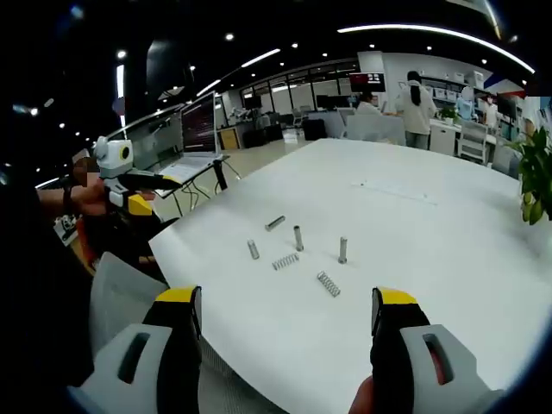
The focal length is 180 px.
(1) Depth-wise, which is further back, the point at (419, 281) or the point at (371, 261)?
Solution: Probably the point at (371, 261).
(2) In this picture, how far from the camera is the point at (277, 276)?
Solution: I'd estimate 13 in.
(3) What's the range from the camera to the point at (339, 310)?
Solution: 9 in, roughly.
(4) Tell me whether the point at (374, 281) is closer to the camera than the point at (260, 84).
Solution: Yes.
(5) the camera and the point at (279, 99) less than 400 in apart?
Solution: Yes.
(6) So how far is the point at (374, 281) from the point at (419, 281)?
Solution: Close to 3 in.
